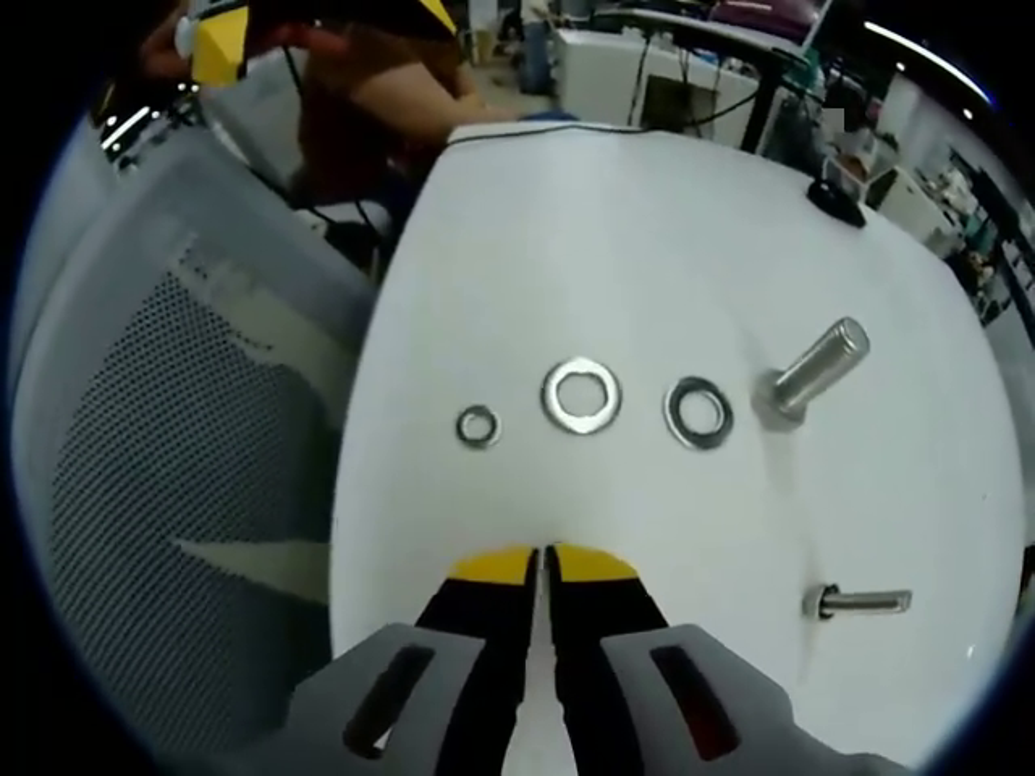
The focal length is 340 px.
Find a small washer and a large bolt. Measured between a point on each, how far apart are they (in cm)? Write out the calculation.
Small washer: pixel (476, 424), depth: about 14.7 cm
Large bolt: pixel (812, 371), depth: about 10.9 cm
Difference in the image plane: about 14.4 cm
Depth difference = 14.7 - 10.9 = 3.8 cm
Straight-line distance = sqrt(difference in the image plane^2 + depth difference^2) = sqrt(14.4^2 + 3.8^2) = 14.9 cm
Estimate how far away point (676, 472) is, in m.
0.134
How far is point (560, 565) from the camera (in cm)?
9.2
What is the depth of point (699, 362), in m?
0.157
